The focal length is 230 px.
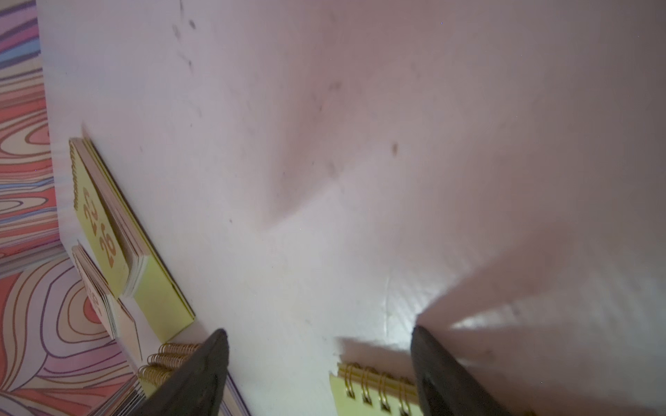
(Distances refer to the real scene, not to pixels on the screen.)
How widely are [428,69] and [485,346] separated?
0.09 metres

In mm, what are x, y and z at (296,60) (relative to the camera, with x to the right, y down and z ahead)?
(-14, -53, 90)

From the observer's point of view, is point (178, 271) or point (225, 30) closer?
point (225, 30)

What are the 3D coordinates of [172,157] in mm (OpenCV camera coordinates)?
(-114, -33, 160)

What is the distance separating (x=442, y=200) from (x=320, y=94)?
56 mm

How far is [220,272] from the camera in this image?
0.17 m

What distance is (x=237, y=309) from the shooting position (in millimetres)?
178

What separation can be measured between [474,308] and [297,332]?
0.10 metres

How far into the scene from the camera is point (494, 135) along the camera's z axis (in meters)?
0.07

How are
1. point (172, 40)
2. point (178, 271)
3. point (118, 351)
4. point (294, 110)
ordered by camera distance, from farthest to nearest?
point (118, 351) > point (178, 271) > point (172, 40) > point (294, 110)

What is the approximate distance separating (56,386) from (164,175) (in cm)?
79.9

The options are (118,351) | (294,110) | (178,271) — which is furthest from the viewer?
(118,351)

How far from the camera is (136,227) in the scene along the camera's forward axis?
22.8 cm

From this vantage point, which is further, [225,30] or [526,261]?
[225,30]

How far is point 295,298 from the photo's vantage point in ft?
0.44

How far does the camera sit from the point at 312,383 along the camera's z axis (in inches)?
6.03

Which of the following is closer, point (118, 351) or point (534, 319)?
point (534, 319)

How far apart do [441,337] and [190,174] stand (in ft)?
0.55

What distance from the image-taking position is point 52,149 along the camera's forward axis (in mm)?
353

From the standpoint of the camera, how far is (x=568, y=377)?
2.93 inches

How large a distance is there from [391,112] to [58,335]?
95.5 cm

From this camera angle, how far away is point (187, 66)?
0.12 metres

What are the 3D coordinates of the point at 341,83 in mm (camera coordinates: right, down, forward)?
(3, -41, 83)
